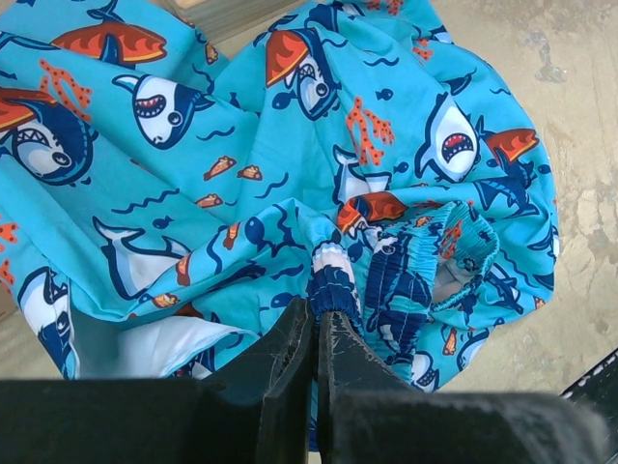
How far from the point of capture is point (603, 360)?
341 millimetres

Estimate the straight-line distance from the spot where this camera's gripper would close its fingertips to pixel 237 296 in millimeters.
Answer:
108

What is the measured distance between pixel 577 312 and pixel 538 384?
0.241 ft

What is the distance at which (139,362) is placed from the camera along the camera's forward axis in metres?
0.23

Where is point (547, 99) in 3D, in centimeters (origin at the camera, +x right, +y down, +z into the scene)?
(22.7, -12.7, 37.8)

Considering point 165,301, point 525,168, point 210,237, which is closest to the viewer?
point 165,301

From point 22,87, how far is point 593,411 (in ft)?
1.60

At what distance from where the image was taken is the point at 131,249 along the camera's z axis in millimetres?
236

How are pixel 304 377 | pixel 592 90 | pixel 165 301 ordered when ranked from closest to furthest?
1. pixel 304 377
2. pixel 165 301
3. pixel 592 90

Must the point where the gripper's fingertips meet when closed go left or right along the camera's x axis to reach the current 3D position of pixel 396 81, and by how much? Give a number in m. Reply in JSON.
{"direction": "right", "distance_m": 0.057}

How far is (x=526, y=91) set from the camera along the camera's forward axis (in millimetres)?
375

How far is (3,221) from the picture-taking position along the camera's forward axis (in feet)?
0.69

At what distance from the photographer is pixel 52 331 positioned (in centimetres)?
20.8

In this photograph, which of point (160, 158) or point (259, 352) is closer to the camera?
point (259, 352)

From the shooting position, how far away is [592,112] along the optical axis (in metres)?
0.38

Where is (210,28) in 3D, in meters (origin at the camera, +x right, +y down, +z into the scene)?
(-0.073, -0.151, 0.314)

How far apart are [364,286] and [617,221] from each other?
0.28 metres

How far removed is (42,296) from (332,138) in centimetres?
19.0

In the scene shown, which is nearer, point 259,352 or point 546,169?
point 259,352

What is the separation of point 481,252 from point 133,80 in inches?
10.52

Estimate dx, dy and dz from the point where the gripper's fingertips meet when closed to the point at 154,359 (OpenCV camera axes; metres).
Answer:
(-0.087, 0.042, 0.082)

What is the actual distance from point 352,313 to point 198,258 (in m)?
0.13

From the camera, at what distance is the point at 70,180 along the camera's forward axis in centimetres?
23.3

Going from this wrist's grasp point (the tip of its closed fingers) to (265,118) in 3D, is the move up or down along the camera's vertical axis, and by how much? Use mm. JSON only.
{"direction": "up", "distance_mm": 99}

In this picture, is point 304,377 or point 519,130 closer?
point 304,377

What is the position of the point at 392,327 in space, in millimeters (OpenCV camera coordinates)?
(50, 56, 241)

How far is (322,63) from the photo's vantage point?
0.914 ft
